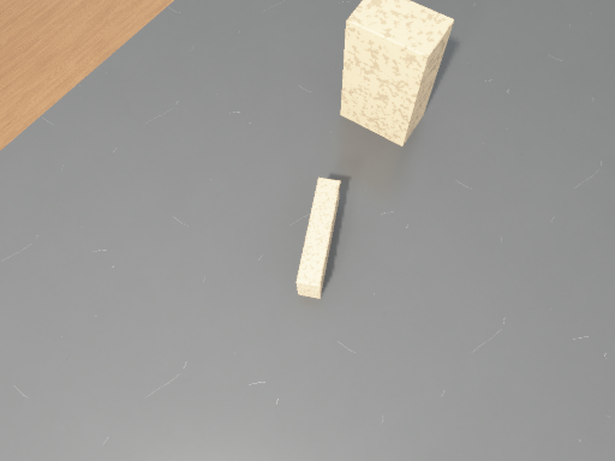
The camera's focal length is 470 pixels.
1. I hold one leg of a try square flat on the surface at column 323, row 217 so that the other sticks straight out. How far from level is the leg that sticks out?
Approx. 90 deg.
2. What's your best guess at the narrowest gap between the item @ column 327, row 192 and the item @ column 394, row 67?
Approx. 6.8 cm.
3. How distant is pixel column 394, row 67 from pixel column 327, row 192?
Approx. 9.4 cm.
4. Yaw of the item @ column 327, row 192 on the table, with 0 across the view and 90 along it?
Approx. 79 deg.
